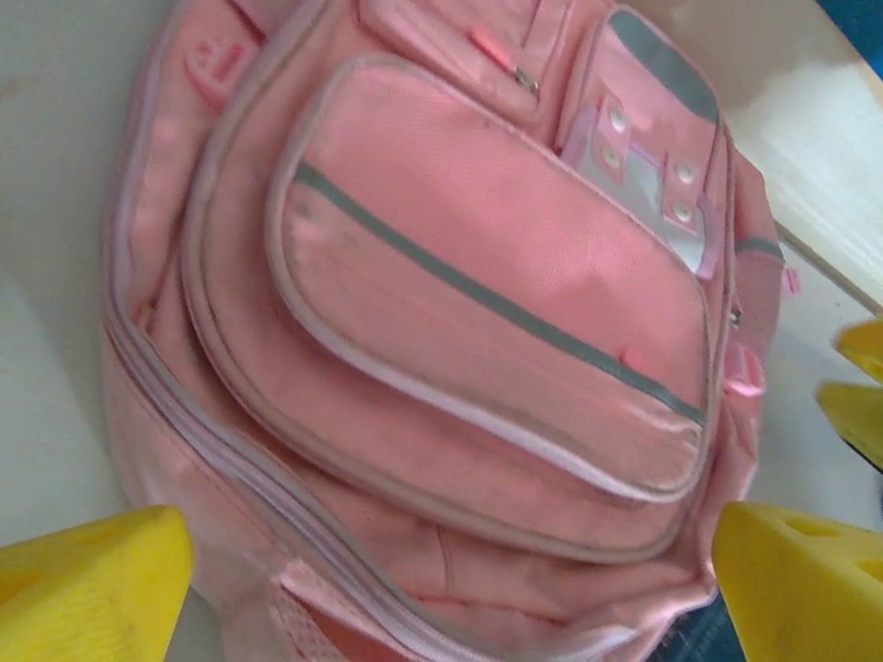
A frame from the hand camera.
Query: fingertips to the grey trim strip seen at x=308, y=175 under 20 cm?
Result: Yep
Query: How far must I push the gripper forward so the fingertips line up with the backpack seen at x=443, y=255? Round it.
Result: Around 13 cm
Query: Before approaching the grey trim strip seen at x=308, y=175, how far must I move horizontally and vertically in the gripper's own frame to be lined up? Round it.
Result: 5 cm to the left, 4 cm up
